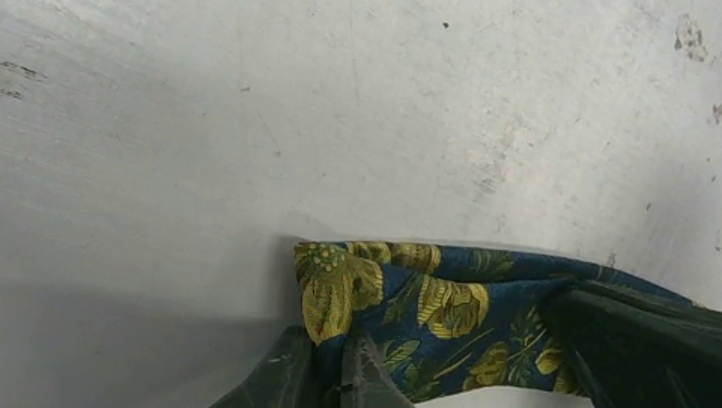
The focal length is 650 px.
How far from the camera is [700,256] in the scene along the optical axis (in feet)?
0.84

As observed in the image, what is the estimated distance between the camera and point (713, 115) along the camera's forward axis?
0.772 ft

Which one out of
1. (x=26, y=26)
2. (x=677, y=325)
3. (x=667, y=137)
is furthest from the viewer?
(x=667, y=137)

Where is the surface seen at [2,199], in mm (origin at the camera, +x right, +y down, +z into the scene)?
(-62, -1, 112)

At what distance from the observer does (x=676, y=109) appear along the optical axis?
0.22 metres

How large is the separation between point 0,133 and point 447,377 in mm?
118

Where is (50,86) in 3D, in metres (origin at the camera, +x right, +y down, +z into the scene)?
(-0.053, -0.020, 0.113)

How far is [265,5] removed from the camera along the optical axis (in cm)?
13.2

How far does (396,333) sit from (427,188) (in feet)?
0.12

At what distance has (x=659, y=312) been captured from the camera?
18.5 cm

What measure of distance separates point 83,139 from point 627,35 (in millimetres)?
155

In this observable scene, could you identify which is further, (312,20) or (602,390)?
(602,390)

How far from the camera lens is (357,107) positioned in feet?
0.49

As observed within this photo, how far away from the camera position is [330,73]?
14.4cm

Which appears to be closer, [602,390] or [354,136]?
[354,136]

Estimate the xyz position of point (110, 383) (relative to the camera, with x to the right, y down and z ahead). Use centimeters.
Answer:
(-5.2, 3.7, 13.1)

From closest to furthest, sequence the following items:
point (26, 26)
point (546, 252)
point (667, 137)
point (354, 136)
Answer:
point (26, 26)
point (354, 136)
point (546, 252)
point (667, 137)

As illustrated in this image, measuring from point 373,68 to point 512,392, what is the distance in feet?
0.39

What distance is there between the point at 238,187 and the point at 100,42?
0.04 m

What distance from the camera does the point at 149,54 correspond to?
12.1cm

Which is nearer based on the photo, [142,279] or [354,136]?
[142,279]

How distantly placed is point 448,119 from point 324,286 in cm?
5.6

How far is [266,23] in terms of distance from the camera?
133 mm
